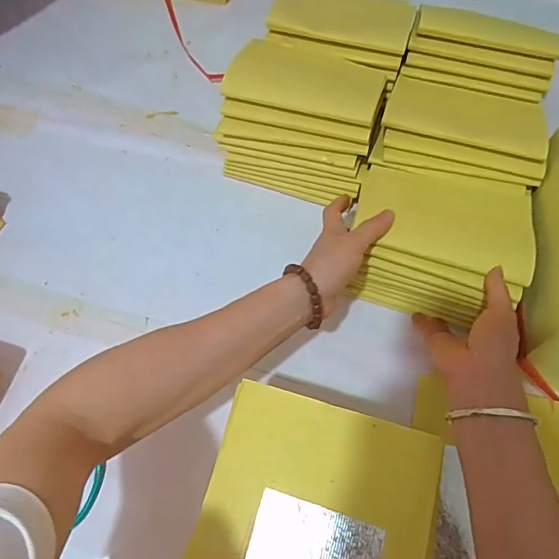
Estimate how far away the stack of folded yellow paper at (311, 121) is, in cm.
54.4
